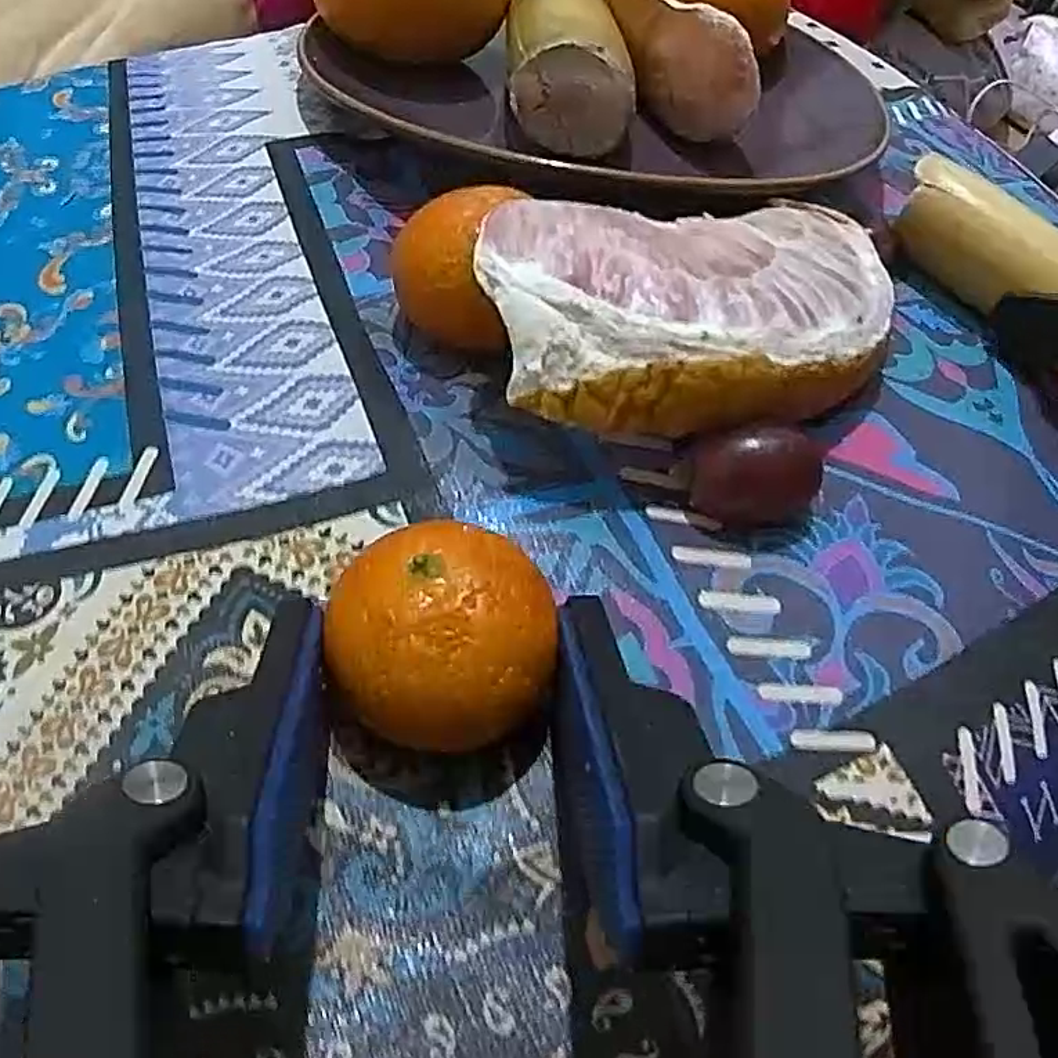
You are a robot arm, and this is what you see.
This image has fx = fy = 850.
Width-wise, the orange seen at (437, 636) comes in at three centimetres.
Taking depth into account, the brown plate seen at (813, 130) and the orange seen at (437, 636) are twenty-three centimetres apart.
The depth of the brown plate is twenty-five centimetres.
